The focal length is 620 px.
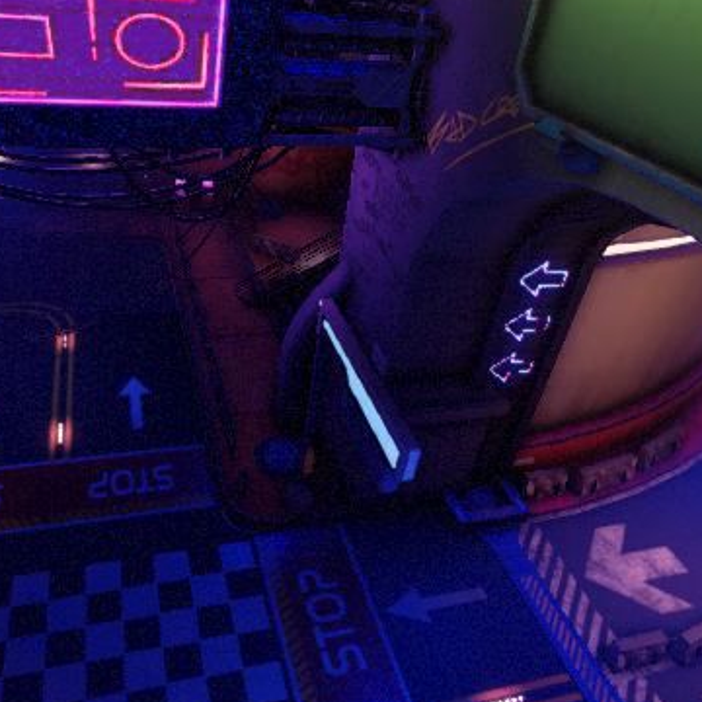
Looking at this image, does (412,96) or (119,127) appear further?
(412,96)

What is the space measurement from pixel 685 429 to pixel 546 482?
8.01 metres

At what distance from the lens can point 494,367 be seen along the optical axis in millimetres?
18218

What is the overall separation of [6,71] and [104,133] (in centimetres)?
194

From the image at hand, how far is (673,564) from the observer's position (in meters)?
19.9

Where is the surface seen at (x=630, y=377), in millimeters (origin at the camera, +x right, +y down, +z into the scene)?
(9499, 919, 22766)

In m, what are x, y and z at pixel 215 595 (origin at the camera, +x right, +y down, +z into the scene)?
(-3.68, 6.53, 16.27)

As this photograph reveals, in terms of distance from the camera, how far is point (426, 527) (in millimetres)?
19453

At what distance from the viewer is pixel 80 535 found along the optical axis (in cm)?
1702

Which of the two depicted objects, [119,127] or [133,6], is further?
[119,127]

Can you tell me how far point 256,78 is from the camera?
11.6 meters

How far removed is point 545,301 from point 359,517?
8.34m

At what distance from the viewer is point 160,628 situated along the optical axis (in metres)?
15.2

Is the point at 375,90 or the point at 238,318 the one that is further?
the point at 238,318

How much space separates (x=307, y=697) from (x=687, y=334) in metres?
17.9

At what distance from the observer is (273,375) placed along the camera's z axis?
24201 millimetres

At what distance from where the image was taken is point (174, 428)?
21.2 metres

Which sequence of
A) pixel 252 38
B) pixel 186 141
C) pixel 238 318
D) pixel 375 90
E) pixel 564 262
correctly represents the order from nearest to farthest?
pixel 252 38 < pixel 186 141 < pixel 375 90 < pixel 564 262 < pixel 238 318

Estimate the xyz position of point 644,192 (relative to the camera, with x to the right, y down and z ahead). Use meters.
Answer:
(3.81, -2.10, 8.76)

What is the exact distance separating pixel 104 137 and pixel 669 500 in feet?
68.2

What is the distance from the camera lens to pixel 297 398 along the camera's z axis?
2104 cm

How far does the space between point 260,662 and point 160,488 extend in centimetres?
631

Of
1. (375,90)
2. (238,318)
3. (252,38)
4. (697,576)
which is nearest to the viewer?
(252,38)
